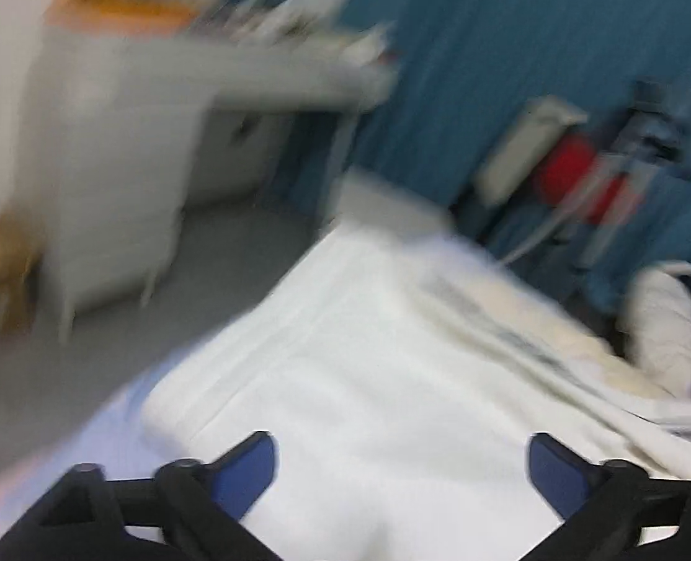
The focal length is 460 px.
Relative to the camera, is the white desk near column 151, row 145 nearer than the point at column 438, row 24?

Yes.

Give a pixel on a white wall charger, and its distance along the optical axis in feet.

This image doesn't seem to have a white wall charger in it.

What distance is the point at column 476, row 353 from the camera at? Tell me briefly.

Approximately 1.6 feet.

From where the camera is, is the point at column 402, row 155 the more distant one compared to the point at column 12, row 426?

Yes.

